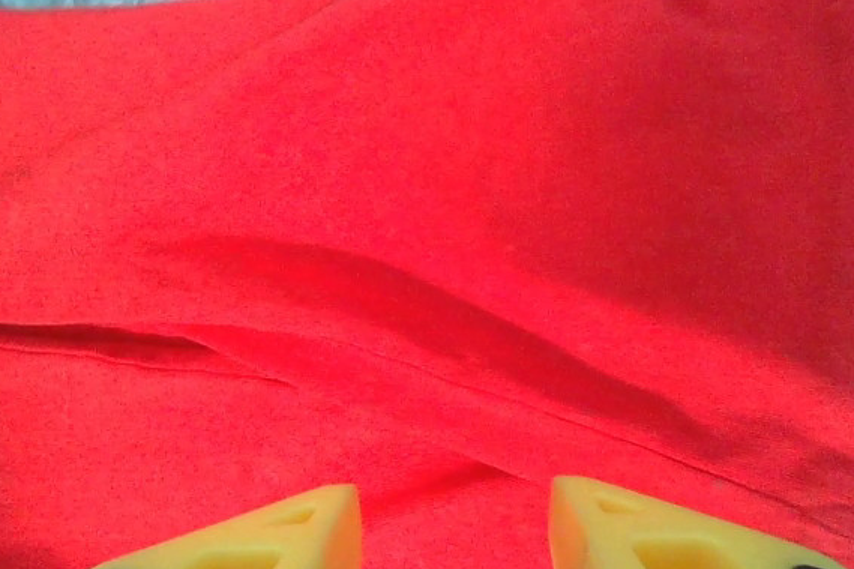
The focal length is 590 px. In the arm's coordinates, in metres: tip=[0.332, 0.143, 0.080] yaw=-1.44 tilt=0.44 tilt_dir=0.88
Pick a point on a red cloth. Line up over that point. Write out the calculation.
Red cloth: pixel (454, 239)
Spot straight below the gripper: (514, 410)
Gap right in the image ≈ -0.015 m
Gap up in the image ≈ 0.040 m
Image right, in the arm's axes = (cos(yaw), sin(yaw)) = (cos(-1.44), sin(-1.44)) = (0.130, -0.991)
Image up, in the arm's axes = (-sin(yaw), cos(yaw)) = (0.991, 0.130)
Move = gap right · image right + gap up · image up = -0.015 · (0.130, -0.991) + 0.040 · (0.991, 0.130) = (0.038, 0.020) m
New position = tip + move = (0.332, 0.143) + (0.038, 0.020) = (0.370, 0.163) m
Length of the move = √(0.038² + 0.020²) = 0.043 m
Lined up before the move (within 0.02 m)? 0.043 ≥ 0.02, so no
